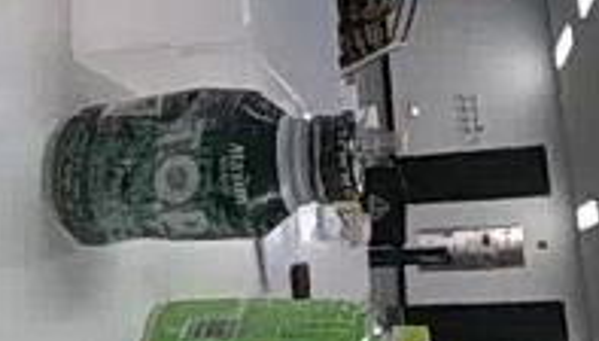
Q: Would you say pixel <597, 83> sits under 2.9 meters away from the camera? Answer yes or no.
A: No.
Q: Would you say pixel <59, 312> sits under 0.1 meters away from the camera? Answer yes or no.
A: No.
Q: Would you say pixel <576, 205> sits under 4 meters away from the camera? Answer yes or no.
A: No.
